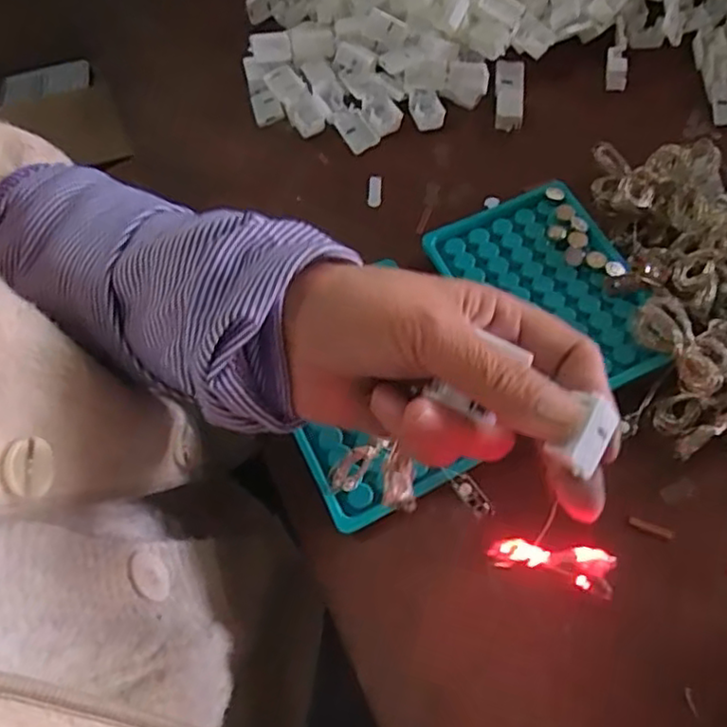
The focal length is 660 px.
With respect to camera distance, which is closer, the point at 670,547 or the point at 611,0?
the point at 670,547

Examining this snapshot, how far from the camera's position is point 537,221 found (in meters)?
0.388

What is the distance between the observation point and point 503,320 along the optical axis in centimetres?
26.4

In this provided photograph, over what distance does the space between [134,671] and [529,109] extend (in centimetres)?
40.1

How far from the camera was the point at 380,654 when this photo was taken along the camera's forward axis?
306 mm

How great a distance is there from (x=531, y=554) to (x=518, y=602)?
0.254 ft

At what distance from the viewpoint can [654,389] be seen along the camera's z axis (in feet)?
1.081

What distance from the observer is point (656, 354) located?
1.098 ft

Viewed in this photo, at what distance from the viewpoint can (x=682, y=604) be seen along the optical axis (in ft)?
0.984

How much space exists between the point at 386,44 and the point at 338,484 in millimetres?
306

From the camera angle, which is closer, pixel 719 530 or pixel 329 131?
pixel 719 530

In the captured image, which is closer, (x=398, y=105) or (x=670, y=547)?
(x=670, y=547)

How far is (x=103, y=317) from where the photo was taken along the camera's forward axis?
11.48 inches

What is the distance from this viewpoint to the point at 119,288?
28.5cm

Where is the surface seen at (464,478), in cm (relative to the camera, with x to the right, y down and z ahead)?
(5.2, 5.7, 32.4)

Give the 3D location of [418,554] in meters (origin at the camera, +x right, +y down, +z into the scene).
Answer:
(0.029, 0.094, 0.324)

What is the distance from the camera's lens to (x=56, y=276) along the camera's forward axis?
299mm

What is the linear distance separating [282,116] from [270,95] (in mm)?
18

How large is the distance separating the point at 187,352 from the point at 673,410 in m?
0.245

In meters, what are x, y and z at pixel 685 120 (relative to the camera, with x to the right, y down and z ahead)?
(0.222, -0.165, 0.434)

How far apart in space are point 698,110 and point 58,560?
46.1 centimetres
